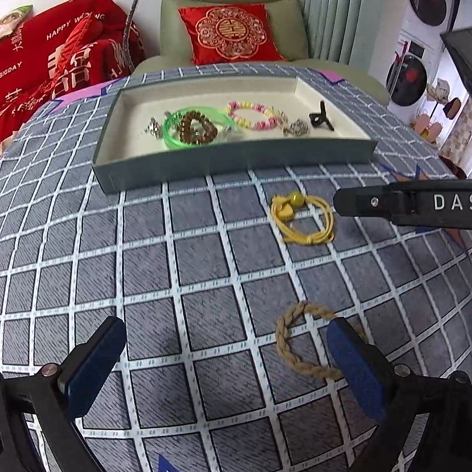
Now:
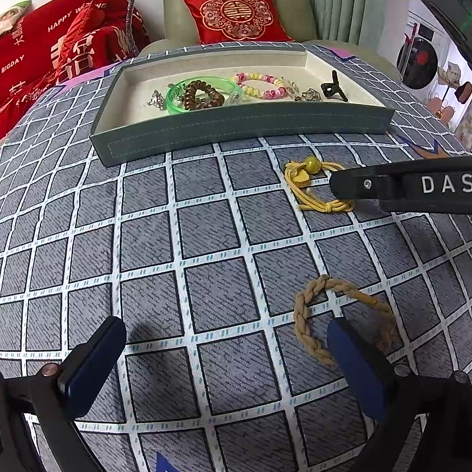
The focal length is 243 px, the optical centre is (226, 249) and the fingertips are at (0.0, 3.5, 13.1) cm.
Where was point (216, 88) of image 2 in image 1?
[210, 118]
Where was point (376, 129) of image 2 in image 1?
[360, 158]
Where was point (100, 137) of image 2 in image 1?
[101, 167]
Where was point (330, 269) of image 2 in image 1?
[308, 296]
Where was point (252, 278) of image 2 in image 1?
[240, 303]
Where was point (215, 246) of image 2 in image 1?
[208, 275]
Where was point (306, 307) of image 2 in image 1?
[286, 328]
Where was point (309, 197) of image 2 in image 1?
[292, 231]
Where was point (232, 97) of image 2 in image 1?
[224, 129]
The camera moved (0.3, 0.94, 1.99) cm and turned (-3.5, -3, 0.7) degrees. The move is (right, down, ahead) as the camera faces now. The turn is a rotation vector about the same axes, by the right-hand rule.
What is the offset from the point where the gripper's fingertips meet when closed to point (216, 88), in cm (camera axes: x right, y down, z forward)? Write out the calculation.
Same point in image 1: (210, 118)
Lens distortion: too large to triangulate
Estimated depth ≈ 21.8 cm
Right of the camera ≈ -1.0 cm
Down from the camera ≈ -17.3 cm
Offset = (right, down, depth) − fingertips = (-1.0, -17.3, 21.8) − (0.0, 3.5, 13.1) = (-1.0, -20.8, 8.7) cm
Between the fingers? no
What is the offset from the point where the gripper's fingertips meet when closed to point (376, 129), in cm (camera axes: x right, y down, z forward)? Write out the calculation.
Same point in image 1: (360, 158)
Lens distortion: too large to triangulate
Estimated depth ≈ 19.6 cm
Right of the camera ≈ 15.9 cm
Down from the camera ≈ -12.7 cm
Offset = (right, down, depth) − fingertips = (15.9, -12.7, 19.6) − (0.0, 3.5, 13.1) = (15.9, -16.2, 6.5) cm
Between the fingers? no
